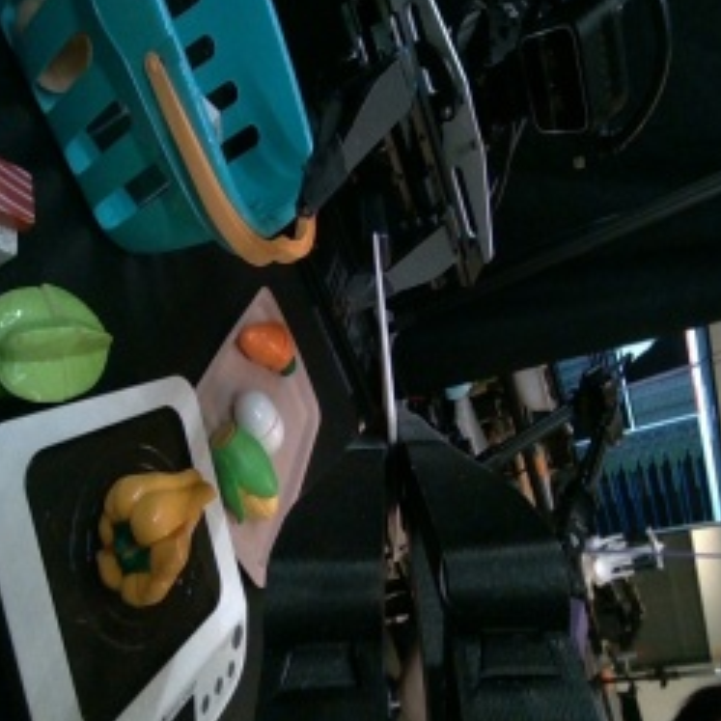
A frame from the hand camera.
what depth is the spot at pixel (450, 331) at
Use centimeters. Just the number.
99.6
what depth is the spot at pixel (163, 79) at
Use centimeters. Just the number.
25.4
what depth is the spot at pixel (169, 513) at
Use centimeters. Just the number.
25.4
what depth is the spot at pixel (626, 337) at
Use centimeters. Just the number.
89.7
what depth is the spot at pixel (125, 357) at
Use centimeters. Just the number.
34.6
